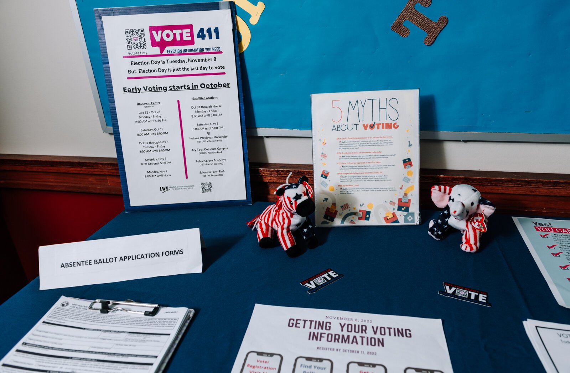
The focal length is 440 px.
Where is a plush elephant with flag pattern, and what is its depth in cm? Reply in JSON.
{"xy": [460, 214], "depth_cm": 76.1}
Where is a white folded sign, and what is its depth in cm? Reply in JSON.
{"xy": [119, 259], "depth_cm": 76.5}
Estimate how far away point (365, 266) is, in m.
0.768
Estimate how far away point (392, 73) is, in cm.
88.0
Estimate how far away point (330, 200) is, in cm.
89.0
